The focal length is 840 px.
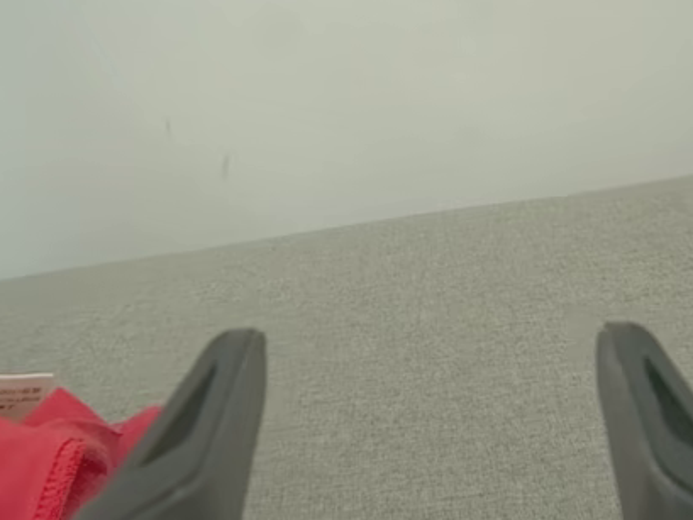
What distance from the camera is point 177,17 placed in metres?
0.59

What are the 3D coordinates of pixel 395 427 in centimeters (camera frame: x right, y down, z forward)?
(1.7, 5.7, 27.8)

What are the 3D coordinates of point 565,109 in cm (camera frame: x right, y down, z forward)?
(15.7, -10.7, 58.4)

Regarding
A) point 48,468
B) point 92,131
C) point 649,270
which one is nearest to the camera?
point 48,468

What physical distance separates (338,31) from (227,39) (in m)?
0.07

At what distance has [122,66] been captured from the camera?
0.61 meters

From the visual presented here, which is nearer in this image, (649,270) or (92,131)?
(649,270)

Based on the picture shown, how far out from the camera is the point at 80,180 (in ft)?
2.10

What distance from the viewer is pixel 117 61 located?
60.6 cm

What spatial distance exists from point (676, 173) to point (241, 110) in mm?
318

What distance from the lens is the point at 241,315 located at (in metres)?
0.38

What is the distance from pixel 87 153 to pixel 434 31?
263mm

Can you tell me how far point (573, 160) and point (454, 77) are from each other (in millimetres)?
105

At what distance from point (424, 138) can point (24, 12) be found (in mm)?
280

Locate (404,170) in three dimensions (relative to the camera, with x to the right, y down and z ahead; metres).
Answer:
(0.044, -0.065, 0.613)

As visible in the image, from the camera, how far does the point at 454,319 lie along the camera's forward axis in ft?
1.10

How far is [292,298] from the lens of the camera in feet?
1.26

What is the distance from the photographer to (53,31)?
60.2 cm

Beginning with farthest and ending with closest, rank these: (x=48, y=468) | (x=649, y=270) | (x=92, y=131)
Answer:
(x=92, y=131) → (x=649, y=270) → (x=48, y=468)

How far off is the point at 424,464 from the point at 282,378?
8.0 centimetres

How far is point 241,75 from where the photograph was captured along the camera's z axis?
600mm
